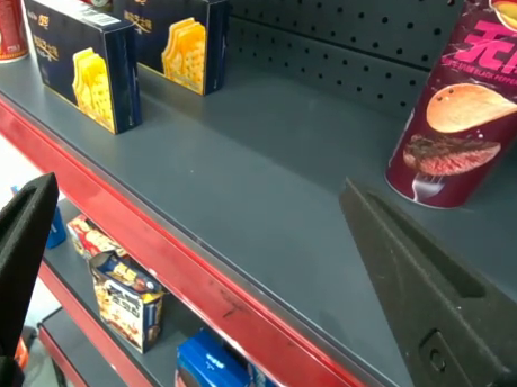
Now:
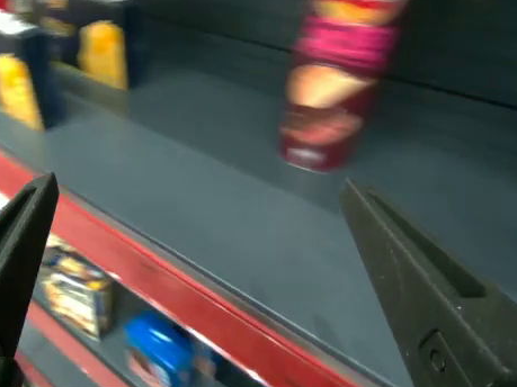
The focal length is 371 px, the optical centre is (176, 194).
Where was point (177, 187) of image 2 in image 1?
[261, 208]
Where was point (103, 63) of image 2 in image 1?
[182, 64]
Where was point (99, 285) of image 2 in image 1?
[151, 296]
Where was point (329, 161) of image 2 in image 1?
[447, 196]
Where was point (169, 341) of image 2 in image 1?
[222, 367]
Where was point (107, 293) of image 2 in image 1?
[157, 305]
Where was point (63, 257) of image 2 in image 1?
[119, 263]
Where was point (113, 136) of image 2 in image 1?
[188, 144]
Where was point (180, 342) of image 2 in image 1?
[236, 371]
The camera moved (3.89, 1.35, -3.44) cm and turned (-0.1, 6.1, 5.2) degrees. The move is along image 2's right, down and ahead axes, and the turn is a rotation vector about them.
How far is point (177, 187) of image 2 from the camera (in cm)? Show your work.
Match in image 1: (261, 208)
Lens distortion: small
Corrected for the turn = (261, 208) rotated by (0.1, -6.1, -5.2) degrees = (221, 201)
Parallax in x = 221 - 177 = 44 px
Pixels from centre = 221 - 176 = 45 px
Depth = (focal length * move right - pixels from centre * move ahead) / parallax = (371 * 3.89 - 45 * (-3.44)) / 44 = (1443.19 - (-154.8)) / 44 = 1597.99 / 44 = 36.3 cm
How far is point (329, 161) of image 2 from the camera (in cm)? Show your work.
Match in image 1: (447, 196)
Lens distortion: small
Corrected for the turn = (447, 196) rotated by (0.1, -6.1, -5.2) degrees = (390, 174)
Parallax in x = 390 - 329 = 61 px
Pixels from centre = 390 - 176 = 214 px
Depth = (focal length * move right - pixels from centre * move ahead) / parallax = (371 * 3.89 - 214 * (-3.44)) / 61 = (1443.19 - (-736.16)) / 61 = 2179.35 / 61 = 35.7 cm
